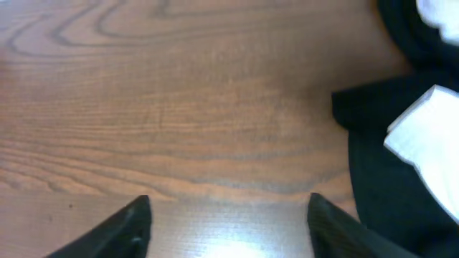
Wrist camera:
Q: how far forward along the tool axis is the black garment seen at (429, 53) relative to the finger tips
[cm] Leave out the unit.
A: 12.8
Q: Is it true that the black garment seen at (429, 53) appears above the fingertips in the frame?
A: yes
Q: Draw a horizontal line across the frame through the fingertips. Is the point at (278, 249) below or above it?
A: below
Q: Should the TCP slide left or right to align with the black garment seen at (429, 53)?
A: right
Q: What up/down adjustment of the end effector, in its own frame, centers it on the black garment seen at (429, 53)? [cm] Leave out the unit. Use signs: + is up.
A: 4.8
